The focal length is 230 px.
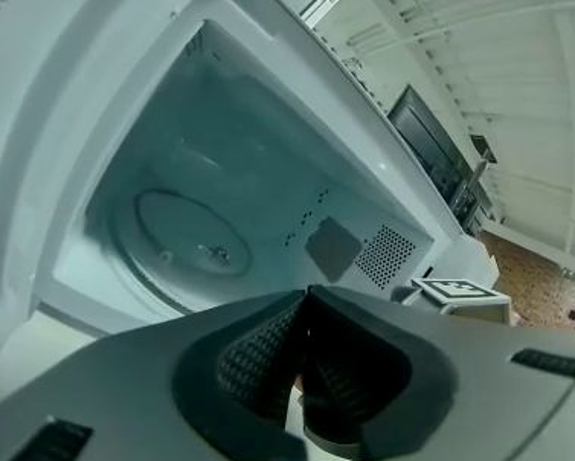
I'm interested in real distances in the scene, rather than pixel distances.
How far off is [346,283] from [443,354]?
0.255 metres

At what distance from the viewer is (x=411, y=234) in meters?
0.253

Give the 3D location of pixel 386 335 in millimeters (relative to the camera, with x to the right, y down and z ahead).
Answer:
(31, 35, 70)

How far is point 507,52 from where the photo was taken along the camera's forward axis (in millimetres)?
1113

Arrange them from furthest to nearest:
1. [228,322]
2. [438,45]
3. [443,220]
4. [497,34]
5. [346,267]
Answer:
[438,45] → [497,34] → [346,267] → [443,220] → [228,322]

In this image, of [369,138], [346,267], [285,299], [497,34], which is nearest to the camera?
[285,299]

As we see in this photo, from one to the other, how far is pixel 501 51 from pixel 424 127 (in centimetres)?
154.4

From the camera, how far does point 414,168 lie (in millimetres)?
161

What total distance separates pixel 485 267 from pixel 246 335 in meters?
0.295

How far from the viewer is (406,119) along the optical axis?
3.257 ft

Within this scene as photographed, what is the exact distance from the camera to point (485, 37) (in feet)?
3.741

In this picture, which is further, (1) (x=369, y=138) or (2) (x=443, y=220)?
(2) (x=443, y=220)

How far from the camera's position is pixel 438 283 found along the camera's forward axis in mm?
190

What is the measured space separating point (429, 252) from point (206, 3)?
28.5 cm

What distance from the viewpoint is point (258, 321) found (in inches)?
3.30

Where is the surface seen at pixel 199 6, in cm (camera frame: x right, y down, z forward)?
(-4.4, -9.9, 7.2)

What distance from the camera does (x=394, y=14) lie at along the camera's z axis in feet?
5.046

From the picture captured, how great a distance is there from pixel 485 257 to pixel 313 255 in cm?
25.1

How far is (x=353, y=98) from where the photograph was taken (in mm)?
118

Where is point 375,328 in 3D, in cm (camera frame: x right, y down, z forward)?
(2.9, 3.4, 7.5)

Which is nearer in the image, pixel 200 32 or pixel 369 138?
pixel 200 32

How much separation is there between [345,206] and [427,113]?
1.106m
